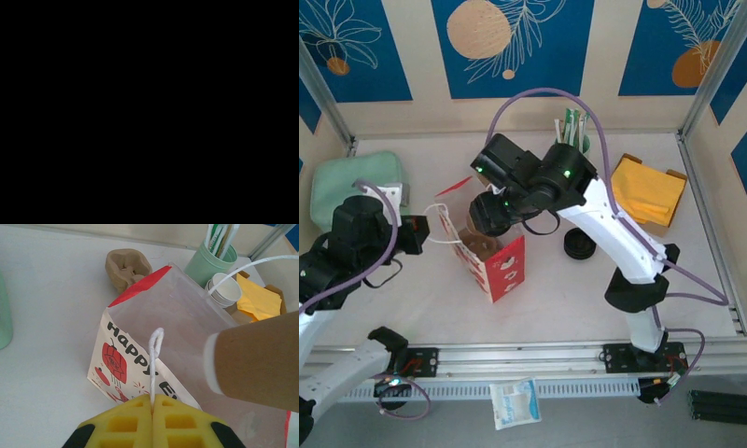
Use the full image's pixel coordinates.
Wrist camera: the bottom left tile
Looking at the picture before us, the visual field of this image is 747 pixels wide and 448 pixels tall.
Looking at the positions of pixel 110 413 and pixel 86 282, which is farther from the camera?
pixel 86 282

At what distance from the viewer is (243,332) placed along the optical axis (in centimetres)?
15.3

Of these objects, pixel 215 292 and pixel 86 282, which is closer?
pixel 215 292

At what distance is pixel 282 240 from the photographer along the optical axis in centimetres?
77.0

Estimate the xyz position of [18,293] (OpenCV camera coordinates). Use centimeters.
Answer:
(-29.7, -9.7, 41.1)

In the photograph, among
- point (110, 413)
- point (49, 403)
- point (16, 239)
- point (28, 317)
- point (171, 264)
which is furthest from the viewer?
point (16, 239)

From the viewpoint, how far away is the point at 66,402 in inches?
13.67

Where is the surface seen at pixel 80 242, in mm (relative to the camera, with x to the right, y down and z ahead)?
(-205, -275, 539)

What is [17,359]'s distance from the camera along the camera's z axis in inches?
13.88

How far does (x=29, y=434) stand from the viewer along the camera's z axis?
0.309 m

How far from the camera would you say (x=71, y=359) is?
1.264 feet

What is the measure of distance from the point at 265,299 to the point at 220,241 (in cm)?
30.9

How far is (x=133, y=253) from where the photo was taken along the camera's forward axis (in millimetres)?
481

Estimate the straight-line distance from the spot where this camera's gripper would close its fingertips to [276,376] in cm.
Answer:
9.1

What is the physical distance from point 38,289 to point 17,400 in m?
0.249

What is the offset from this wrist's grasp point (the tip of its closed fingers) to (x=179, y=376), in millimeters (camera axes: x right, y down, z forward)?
(58, 48, 277)

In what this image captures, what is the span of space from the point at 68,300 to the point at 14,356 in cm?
16.8

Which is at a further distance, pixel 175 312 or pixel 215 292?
pixel 215 292

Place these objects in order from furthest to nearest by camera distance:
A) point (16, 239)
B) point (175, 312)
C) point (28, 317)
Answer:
1. point (16, 239)
2. point (28, 317)
3. point (175, 312)

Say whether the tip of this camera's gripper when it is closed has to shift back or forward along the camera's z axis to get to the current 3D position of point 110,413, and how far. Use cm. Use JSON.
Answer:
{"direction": "back", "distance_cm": 2.2}

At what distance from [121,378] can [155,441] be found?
7.30 inches

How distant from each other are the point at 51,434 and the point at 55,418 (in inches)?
1.01

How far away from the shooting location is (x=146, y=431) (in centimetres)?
6.0

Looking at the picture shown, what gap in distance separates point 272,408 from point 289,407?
0.351 ft

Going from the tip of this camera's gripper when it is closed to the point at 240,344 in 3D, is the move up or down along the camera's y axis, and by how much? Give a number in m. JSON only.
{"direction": "up", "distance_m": 0.028}

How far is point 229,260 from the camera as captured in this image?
1.690 feet

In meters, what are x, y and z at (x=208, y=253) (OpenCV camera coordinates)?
(0.147, -0.208, 0.461)
